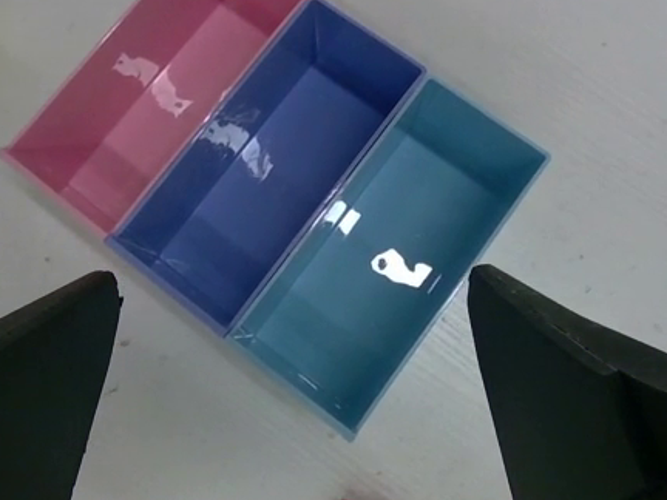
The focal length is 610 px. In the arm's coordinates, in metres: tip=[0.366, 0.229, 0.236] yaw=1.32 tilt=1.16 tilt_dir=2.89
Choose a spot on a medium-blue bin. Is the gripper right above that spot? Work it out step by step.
Medium-blue bin: pixel (343, 315)
Spot straight below the gripper: (311, 338)
Gap right in the picture ≈ 0.018 m
Gap up in the picture ≈ 0.013 m
Picture right, in the arm's axes = (cos(yaw), sin(yaw)) = (cos(1.32), sin(1.32)) = (0.248, 0.969)
Picture up, in the arm's axes = (-sin(yaw), cos(yaw)) = (-0.969, 0.248)
Move = gap right × picture right + gap up × picture up = 0.018 × (0.248, 0.969) + 0.013 × (-0.969, 0.248) = (-0.008, 0.021) m
New position = tip + move = (0.366, 0.229) + (-0.008, 0.021) = (0.358, 0.250) m
Length of the move = √((-0.008)² + 0.021²) = 0.022 m
Lined up (within 0.02 m)? 0.022 ≥ 0.02, so no
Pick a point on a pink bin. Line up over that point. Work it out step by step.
Pink bin: pixel (161, 71)
Spot straight below the gripper: (311, 338)
Gap right in the picture ≈ -0.093 m
Gap up in the picture ≈ 0.165 m
Picture right, in the arm's axes = (cos(yaw), sin(yaw)) = (cos(1.32), sin(1.32)) = (0.248, 0.969)
Picture up, in the arm's axes = (-sin(yaw), cos(yaw)) = (-0.969, 0.248)
Move = gap right × picture right + gap up × picture up = -0.093 × (0.248, 0.969) + 0.165 × (-0.969, 0.248) = (-0.183, -0.049) m
New position = tip + move = (0.366, 0.229) + (-0.183, -0.049) = (0.183, 0.180) m
Length of the move = √((-0.183)² + (-0.049)²) = 0.189 m
Lined up already (within 0.02 m)? 0.189 ≥ 0.02, so no
